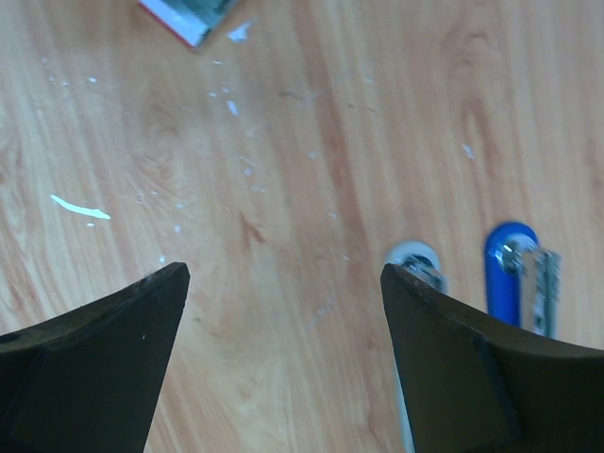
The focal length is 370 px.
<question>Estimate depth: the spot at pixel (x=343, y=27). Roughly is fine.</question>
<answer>22 cm.</answer>
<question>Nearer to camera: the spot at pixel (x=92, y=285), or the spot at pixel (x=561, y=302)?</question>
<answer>The spot at pixel (x=92, y=285).</answer>
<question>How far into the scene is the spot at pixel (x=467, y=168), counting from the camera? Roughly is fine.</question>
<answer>24 cm.</answer>
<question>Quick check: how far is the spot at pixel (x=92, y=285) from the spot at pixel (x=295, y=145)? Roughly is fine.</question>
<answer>15 cm.</answer>
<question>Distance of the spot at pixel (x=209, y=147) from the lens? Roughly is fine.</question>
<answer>22 cm.</answer>
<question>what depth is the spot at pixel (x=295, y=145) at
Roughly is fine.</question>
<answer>22 cm.</answer>
